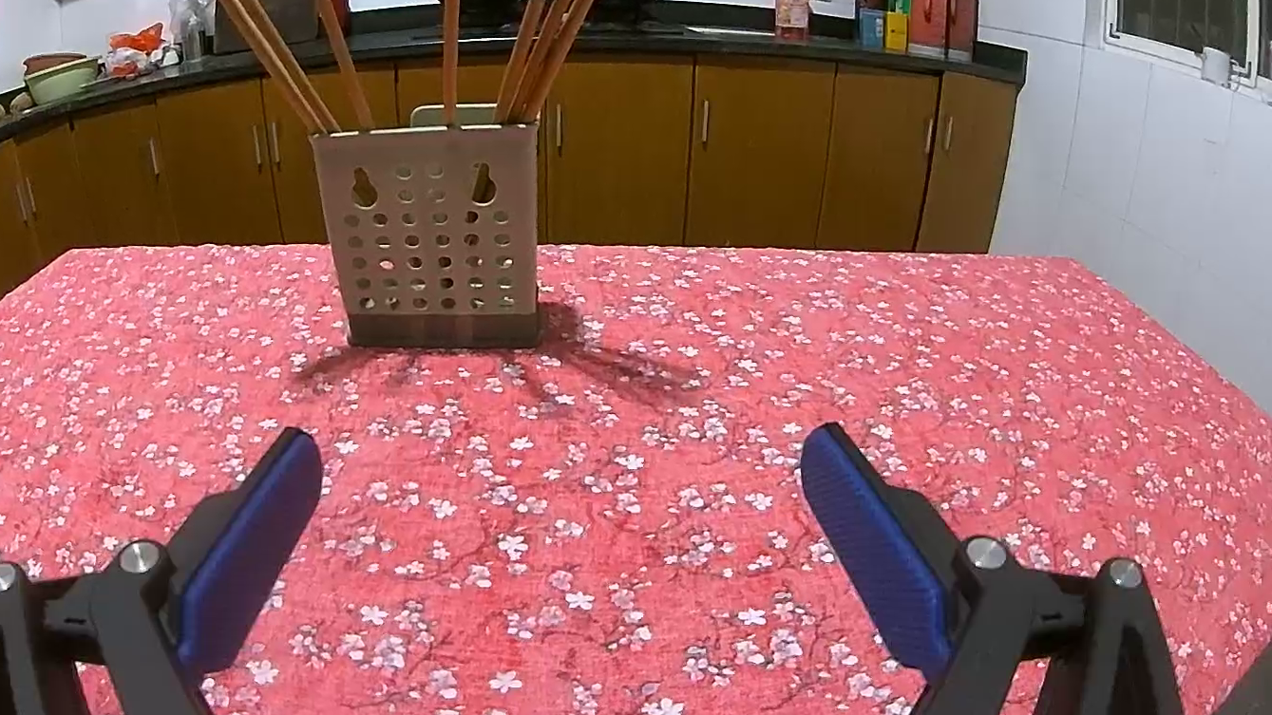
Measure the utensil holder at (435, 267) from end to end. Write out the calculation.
Real span ≈ 12.8 cm
Endpoints: (328, 239), (536, 235)
Span in pixels = √((536 − 328)² + (239 − 235)²) = 208 px
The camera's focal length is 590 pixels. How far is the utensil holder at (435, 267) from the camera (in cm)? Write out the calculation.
Depth = focal length × real span ÷ span in pixels = 590 × 12.8 ÷ 208 = 36.3 cm
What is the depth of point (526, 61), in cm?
28.6
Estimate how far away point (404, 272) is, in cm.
35.1
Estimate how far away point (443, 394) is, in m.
0.33
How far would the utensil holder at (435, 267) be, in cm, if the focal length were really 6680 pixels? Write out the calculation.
Depth = focal length × real span ÷ span in pixels = 6680 × 12.8 ÷ 208 = 411.1 cm
